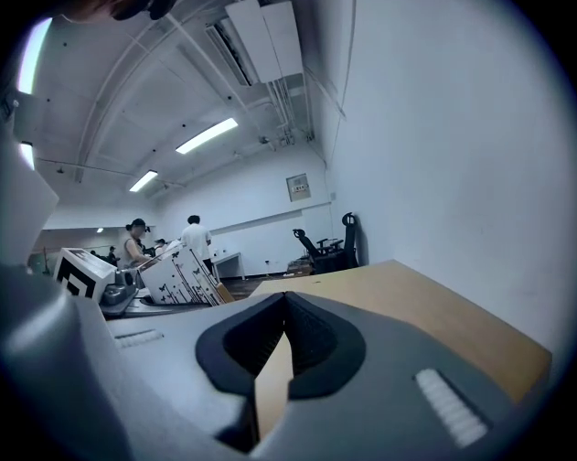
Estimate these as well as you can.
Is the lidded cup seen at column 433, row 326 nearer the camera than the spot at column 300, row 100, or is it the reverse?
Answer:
I can't tell, because I don't see any lidded cup.
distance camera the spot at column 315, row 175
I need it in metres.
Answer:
about 2.68 m
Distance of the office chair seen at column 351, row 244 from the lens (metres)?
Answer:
about 1.47 m
